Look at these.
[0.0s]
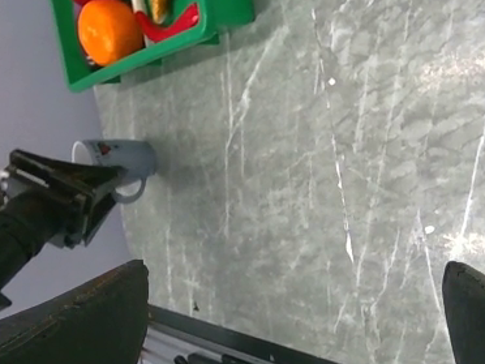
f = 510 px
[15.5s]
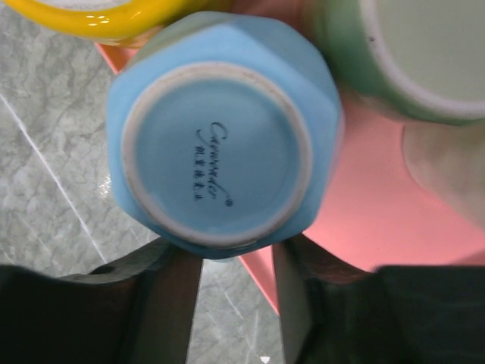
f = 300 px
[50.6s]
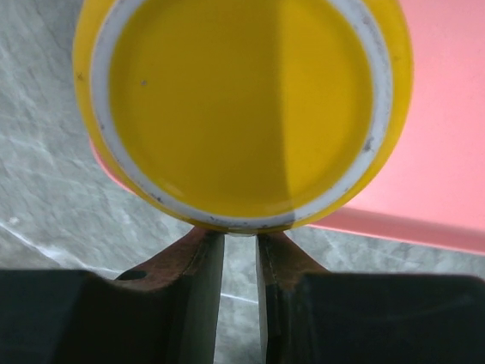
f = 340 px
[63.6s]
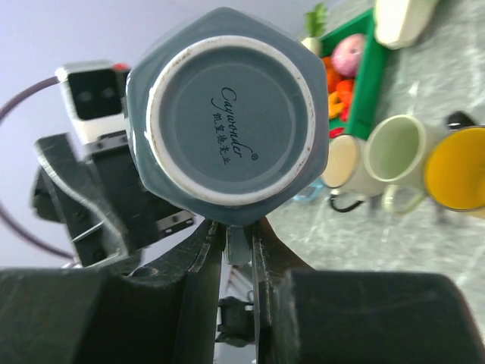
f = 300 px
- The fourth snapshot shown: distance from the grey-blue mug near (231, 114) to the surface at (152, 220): 178 mm
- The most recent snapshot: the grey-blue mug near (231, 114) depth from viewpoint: 81 mm
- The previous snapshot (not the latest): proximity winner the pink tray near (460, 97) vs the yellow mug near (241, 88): the yellow mug
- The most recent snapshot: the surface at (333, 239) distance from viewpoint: 565 mm
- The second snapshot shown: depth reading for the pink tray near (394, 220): 199 mm
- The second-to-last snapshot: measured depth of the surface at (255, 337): 269 mm
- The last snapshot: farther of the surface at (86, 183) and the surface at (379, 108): the surface at (379, 108)
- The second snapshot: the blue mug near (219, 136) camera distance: 76 mm
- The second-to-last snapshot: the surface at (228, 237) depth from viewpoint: 215 mm
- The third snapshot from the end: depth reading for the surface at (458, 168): 128 mm
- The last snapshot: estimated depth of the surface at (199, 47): 74 mm
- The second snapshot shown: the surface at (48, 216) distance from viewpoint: 215 mm
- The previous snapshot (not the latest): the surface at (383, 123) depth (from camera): 82 mm
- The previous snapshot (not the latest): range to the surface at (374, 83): 78 mm
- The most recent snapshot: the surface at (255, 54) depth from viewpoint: 77 mm
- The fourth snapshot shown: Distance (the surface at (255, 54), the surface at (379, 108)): 523 mm
